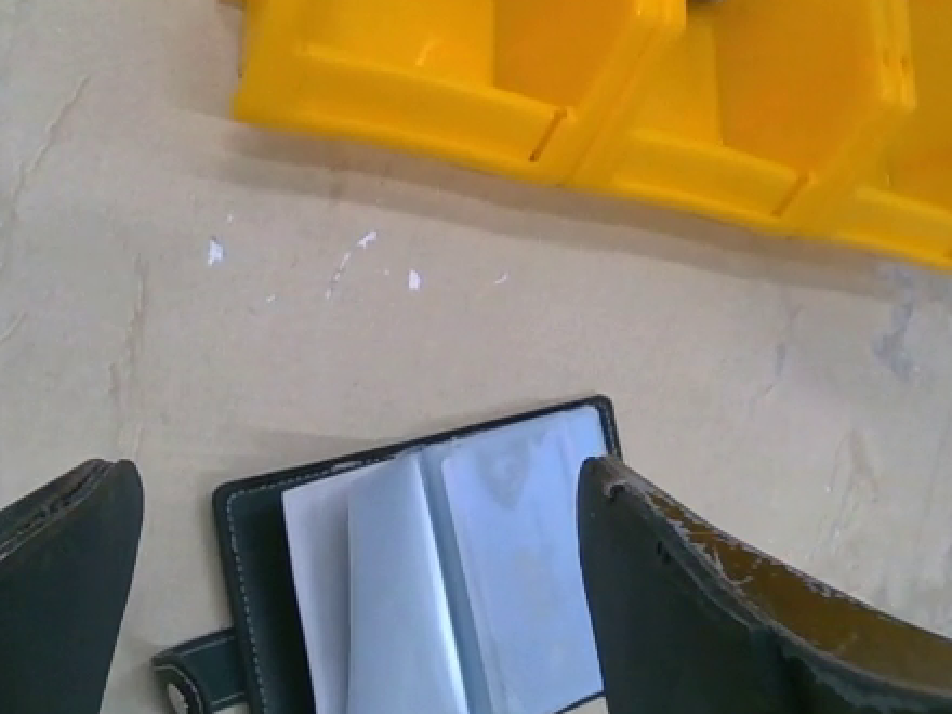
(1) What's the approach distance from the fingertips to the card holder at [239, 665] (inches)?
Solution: 1.0in along the approach axis.
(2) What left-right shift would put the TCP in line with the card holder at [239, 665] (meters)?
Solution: Estimate: 0.040m left.
